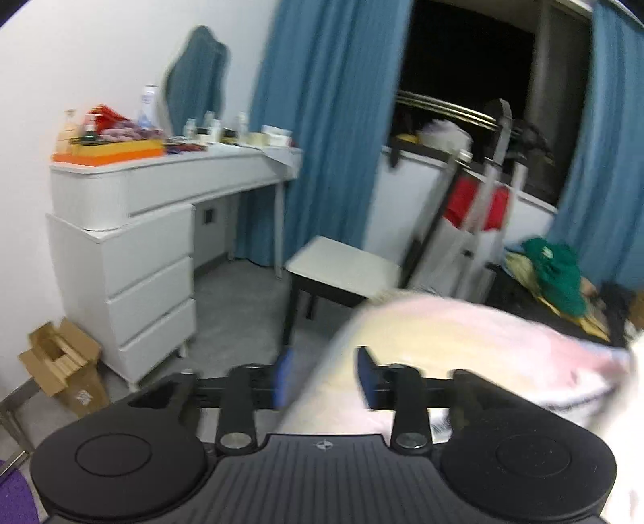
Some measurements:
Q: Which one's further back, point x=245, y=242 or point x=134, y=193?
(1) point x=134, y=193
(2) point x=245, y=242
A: (2) point x=245, y=242
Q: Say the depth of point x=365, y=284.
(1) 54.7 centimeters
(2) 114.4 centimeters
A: (2) 114.4 centimeters
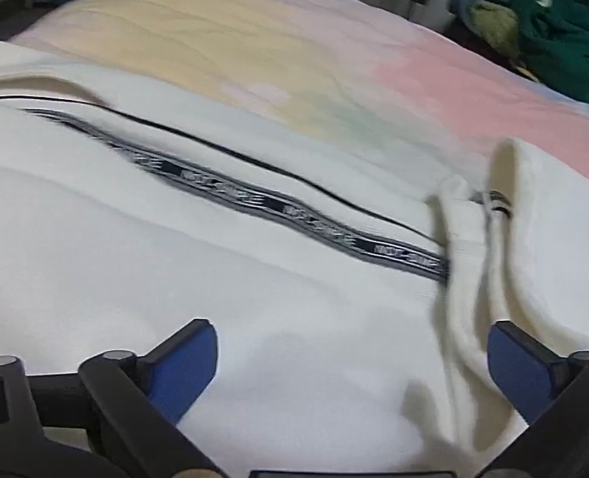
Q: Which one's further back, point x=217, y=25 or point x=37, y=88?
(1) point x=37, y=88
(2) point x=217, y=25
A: (2) point x=217, y=25
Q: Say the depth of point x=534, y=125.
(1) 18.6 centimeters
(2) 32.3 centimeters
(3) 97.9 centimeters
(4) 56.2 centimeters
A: (4) 56.2 centimeters
